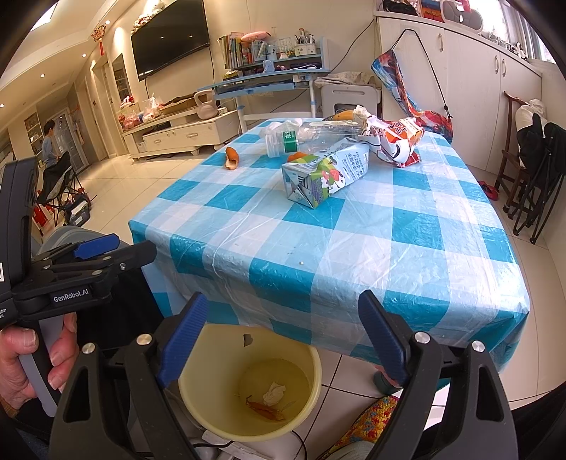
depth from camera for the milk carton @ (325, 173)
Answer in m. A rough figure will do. Its depth is about 0.21m.
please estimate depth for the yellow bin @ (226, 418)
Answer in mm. 291mm.
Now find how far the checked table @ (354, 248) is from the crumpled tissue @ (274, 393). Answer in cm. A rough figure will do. Approximately 41cm.
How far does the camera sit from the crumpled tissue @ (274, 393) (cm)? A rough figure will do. Its depth is about 40cm.
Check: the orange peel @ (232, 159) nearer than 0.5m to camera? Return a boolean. true
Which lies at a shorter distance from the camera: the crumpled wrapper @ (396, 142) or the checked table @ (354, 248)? I'd say the checked table.
